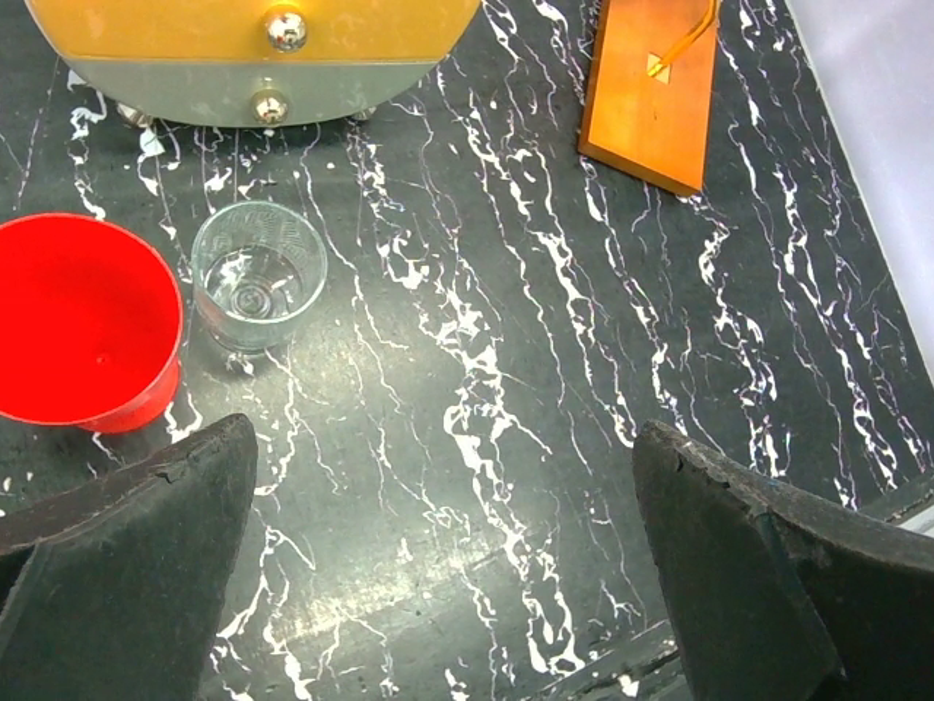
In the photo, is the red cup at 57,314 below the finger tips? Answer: No.
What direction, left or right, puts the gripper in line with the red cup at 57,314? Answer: left
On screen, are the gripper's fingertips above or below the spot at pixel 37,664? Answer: In the 2D image, the gripper's fingertips are above the spot at pixel 37,664.
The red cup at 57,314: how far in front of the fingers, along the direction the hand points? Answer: 5.0 in or so.
